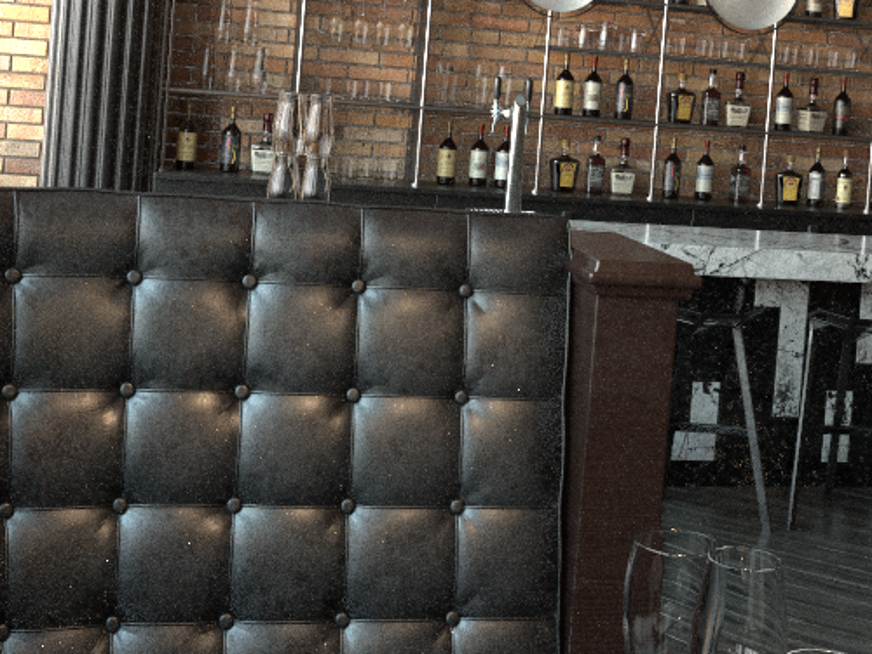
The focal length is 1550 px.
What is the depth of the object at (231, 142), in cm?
697.4
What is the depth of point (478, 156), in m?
7.293
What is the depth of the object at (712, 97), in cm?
759.9
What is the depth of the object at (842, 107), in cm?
779.0
